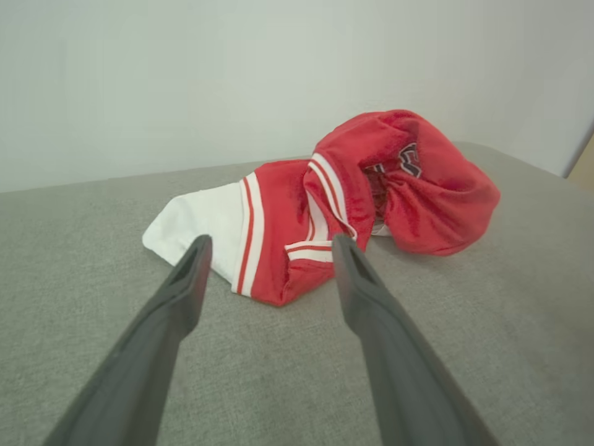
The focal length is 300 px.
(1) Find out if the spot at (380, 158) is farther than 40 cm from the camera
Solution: No.
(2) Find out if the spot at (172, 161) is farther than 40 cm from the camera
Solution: Yes.
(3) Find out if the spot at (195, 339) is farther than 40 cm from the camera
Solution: No.
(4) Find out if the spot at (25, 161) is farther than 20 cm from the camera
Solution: Yes.
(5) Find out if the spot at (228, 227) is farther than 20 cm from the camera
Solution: Yes.
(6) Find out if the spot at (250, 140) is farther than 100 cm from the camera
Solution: No.
